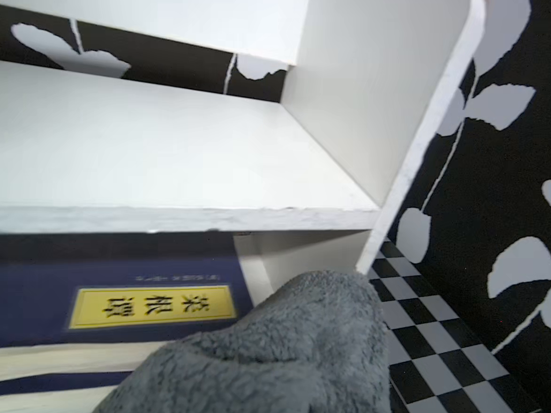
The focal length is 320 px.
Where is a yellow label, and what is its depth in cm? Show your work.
Location: (129, 305)
Edges: (151, 287), (152, 323)
Size in pixels = sqrt((152 - 151)^2 + (323 - 287)^2) = 36 px
Real size: about 2.3 cm
Distance = focal length * real size / size in pixels = 320 * 2.3 / 36 = 20.4 cm
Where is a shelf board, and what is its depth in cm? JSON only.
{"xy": [48, 151], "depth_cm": 12.2}
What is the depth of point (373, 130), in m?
0.153
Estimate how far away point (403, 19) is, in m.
0.135
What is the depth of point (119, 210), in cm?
10.7
